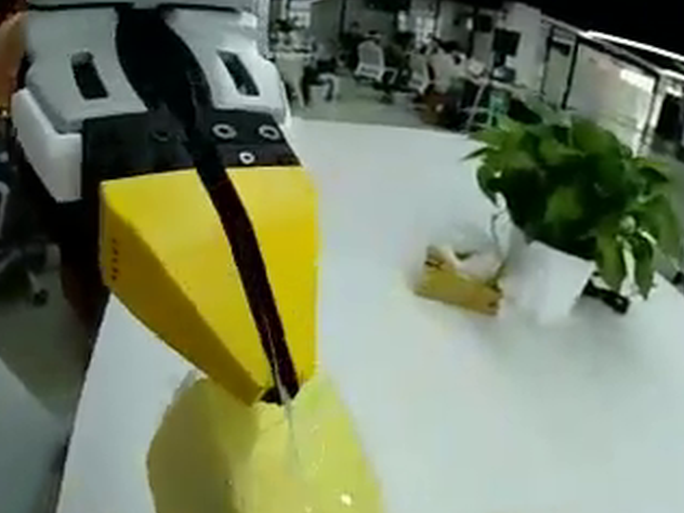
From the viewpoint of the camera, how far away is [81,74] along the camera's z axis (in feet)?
0.314

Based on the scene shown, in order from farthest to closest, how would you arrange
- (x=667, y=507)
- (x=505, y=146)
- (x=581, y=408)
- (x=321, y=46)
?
(x=321, y=46) > (x=505, y=146) > (x=581, y=408) > (x=667, y=507)

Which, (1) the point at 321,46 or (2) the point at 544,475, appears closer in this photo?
(2) the point at 544,475

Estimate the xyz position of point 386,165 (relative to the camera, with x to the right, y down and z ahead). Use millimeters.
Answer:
(127, -261, 1285)

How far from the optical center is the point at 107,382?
17.89 inches

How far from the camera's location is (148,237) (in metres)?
0.076

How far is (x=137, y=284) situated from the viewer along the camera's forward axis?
81 mm

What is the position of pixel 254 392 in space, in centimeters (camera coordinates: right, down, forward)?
(-1.5, 2.3, 7.5)

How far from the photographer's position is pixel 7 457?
29.7cm

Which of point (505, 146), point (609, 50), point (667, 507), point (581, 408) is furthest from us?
point (609, 50)

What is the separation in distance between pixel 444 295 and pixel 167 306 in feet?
2.082

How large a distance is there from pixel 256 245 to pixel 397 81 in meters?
6.419

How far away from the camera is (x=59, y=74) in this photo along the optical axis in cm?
9.3

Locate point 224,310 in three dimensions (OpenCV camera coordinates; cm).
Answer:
(-2.0, 0.9, 7.6)

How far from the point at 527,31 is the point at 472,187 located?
527.8cm

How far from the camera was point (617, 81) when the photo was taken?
484.4cm

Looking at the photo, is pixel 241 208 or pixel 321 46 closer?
pixel 241 208

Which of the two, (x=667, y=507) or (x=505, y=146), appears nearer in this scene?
(x=667, y=507)

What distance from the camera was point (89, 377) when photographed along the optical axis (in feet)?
1.489

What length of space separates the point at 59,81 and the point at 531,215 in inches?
25.26

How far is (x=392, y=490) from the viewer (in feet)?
1.283

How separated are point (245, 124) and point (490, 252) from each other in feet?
2.084
